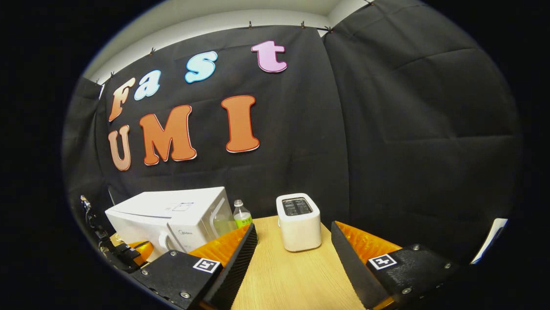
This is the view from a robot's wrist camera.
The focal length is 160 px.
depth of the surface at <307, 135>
Estimated at 740mm.
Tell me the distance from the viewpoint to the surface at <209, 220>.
304mm from the camera.
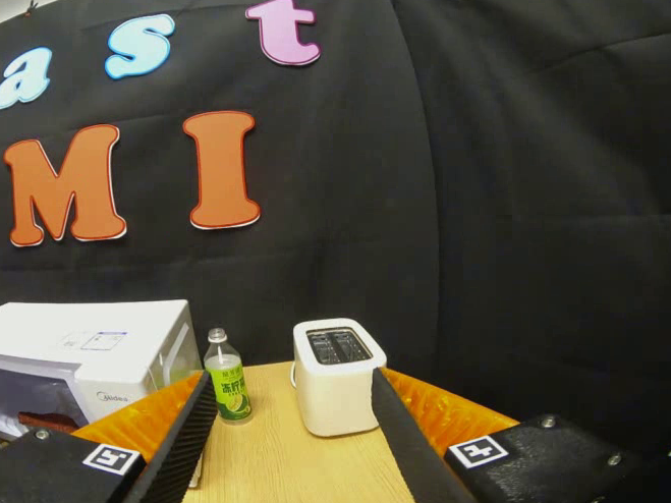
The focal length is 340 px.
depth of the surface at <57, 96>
Estimated at 487mm.
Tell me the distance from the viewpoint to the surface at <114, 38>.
509mm from the camera.
